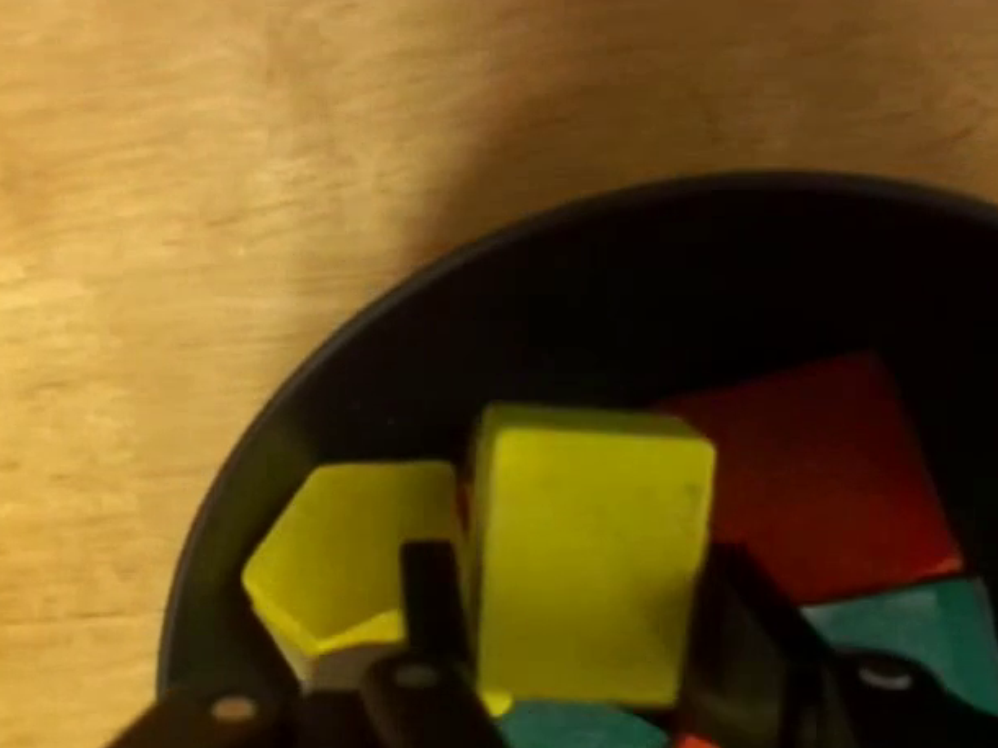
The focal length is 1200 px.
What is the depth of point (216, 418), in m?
0.24
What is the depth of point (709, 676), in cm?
16.6
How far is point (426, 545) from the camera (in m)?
0.16
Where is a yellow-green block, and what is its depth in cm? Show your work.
Pixel: (593, 478)
Edge pixels: (479, 549), (701, 563)
Size in pixels = √((701 − 479)² + (563 − 549)²) = 222 px
Physical size ≈ 3.0 cm
Depth = focal length × physical size ÷ size in pixels = 1200 × 3.0 ÷ 222 = 16.2 cm
